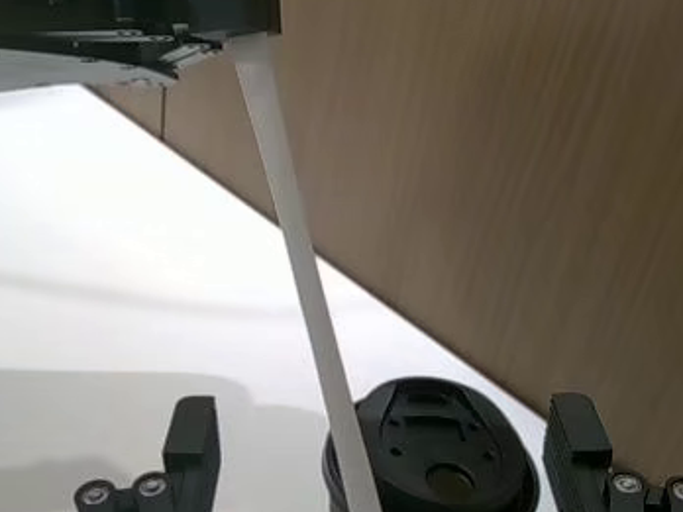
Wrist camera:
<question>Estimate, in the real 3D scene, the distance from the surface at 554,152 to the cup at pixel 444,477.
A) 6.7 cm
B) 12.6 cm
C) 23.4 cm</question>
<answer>C)</answer>
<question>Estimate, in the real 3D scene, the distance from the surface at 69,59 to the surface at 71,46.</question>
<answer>0.9 cm</answer>
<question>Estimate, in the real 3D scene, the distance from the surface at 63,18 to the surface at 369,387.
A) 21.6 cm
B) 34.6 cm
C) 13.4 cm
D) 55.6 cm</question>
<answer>B)</answer>
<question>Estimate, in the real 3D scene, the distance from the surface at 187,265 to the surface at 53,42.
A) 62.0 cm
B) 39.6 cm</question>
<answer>B)</answer>
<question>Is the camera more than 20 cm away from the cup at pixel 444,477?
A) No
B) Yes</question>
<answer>B)</answer>
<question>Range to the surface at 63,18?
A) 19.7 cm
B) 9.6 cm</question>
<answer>A)</answer>
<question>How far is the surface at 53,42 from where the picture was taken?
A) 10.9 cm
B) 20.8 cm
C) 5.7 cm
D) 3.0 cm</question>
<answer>B)</answer>
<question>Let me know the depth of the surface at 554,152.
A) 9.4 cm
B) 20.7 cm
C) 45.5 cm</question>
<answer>C)</answer>
